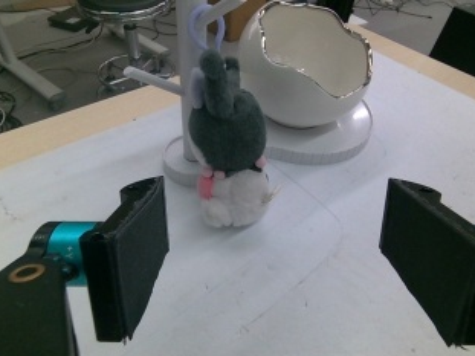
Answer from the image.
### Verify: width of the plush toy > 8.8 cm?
no

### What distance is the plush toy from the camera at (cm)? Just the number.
21.6

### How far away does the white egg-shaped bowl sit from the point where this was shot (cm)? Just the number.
37.1

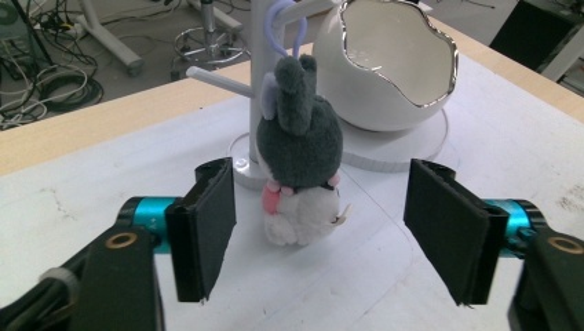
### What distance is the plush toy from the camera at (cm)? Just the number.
17.0

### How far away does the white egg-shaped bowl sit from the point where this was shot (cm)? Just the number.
31.5

